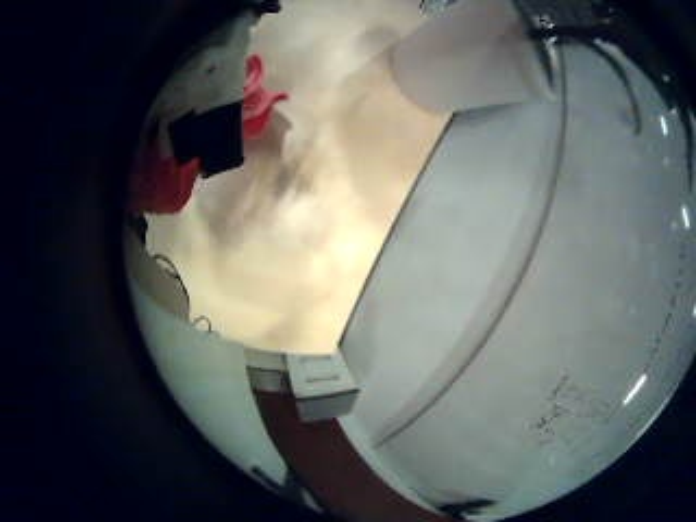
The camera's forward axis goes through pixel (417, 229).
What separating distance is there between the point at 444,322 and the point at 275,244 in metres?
0.65

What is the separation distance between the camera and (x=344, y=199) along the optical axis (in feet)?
0.75

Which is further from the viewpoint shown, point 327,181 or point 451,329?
point 451,329

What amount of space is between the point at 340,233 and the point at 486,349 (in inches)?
23.81

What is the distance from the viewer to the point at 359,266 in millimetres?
280

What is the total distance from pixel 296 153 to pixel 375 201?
0.14 m

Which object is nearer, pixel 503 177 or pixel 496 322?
pixel 496 322

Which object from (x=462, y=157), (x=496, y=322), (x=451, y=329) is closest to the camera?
(x=496, y=322)

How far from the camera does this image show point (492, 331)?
494 mm

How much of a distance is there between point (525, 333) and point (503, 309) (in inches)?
4.51

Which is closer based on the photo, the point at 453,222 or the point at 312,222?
the point at 312,222

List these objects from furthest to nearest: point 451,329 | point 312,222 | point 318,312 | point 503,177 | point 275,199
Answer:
1. point 503,177
2. point 451,329
3. point 318,312
4. point 312,222
5. point 275,199

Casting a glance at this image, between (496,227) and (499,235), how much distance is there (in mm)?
38

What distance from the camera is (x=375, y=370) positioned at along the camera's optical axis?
75.1cm

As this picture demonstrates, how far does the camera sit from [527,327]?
421 millimetres

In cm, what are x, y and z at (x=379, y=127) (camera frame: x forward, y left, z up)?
(22.5, 6.0, 16.0)

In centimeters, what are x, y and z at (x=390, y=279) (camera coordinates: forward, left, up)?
(90.7, 15.7, -28.6)

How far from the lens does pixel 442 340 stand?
597 mm

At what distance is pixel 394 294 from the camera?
2.779 feet

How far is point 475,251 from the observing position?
0.64 m

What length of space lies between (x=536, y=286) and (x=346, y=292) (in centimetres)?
55.6

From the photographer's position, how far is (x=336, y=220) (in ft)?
0.76

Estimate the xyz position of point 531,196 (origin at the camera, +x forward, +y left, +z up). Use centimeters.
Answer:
(54.9, -44.4, 12.8)
